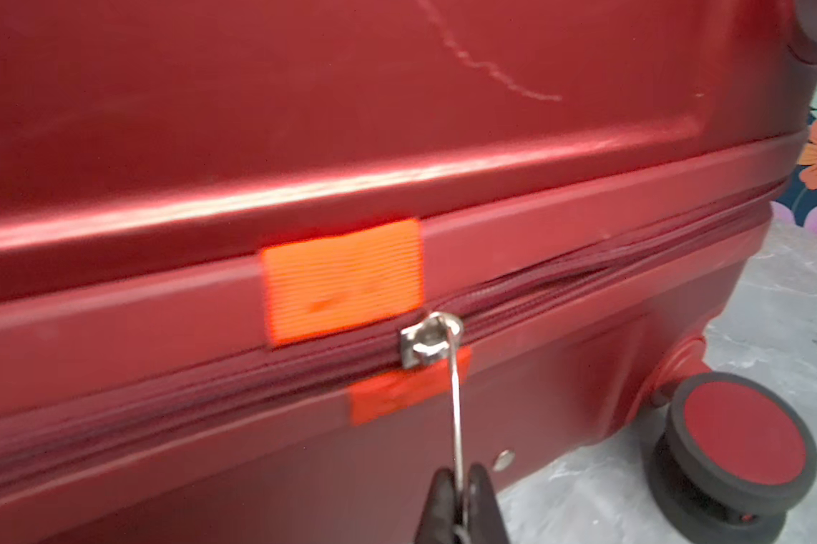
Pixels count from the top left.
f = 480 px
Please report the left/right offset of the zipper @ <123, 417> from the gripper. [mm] 61 to the left
